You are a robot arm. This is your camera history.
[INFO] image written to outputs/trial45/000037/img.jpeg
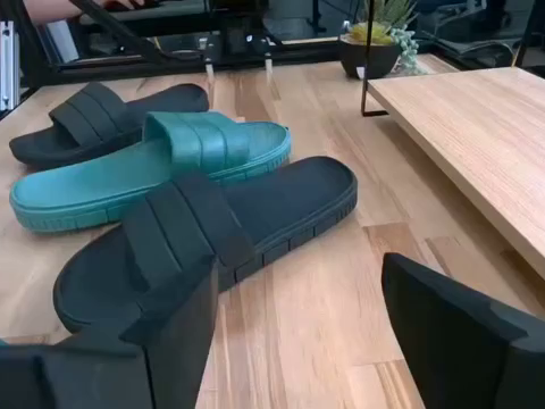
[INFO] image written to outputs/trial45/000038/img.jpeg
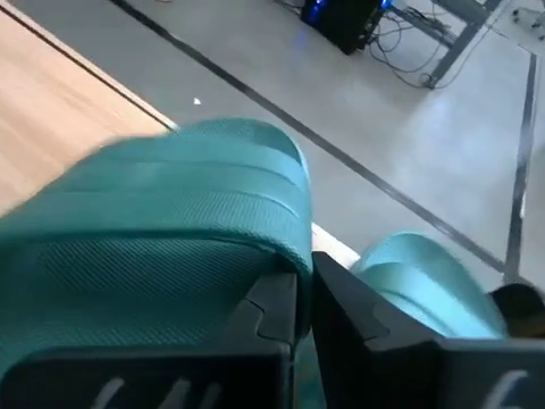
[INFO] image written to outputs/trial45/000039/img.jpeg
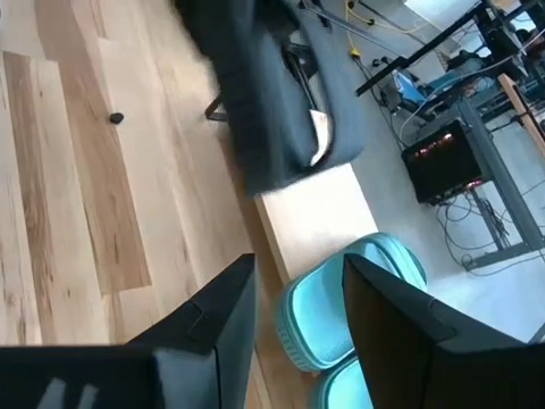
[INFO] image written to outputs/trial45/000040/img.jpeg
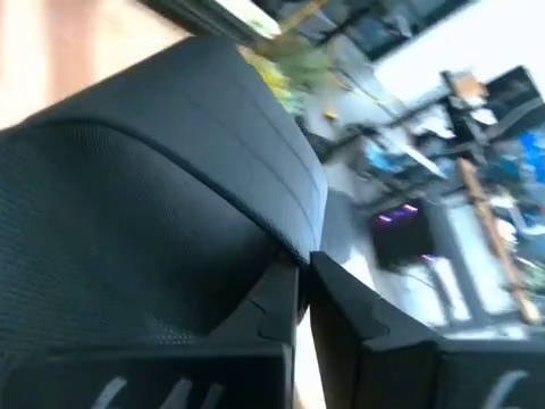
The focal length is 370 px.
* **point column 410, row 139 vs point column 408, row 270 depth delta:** 820mm
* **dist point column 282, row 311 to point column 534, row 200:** 4248mm
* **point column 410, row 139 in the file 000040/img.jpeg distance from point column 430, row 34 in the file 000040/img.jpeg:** 1105mm
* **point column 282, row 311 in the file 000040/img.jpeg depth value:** 70mm
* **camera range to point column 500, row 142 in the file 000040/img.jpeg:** 3264mm
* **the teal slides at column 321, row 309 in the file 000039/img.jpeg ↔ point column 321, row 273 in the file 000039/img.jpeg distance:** 36mm
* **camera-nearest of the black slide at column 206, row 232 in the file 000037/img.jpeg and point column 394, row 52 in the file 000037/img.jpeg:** the black slide at column 206, row 232 in the file 000037/img.jpeg
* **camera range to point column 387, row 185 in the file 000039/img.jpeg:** 2672mm
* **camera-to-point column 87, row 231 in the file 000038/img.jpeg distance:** 96mm
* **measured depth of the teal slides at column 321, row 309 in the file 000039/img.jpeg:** 327mm
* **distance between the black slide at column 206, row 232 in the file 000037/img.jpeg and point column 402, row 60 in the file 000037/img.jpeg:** 497mm
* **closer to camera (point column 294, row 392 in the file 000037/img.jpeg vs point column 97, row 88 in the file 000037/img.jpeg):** point column 294, row 392 in the file 000037/img.jpeg
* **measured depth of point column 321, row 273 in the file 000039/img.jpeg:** 348mm
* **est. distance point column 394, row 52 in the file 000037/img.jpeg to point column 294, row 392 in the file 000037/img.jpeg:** 523mm
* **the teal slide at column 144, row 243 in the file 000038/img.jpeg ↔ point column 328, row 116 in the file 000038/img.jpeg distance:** 2027mm
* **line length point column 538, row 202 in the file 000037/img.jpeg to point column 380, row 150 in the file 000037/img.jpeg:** 178mm
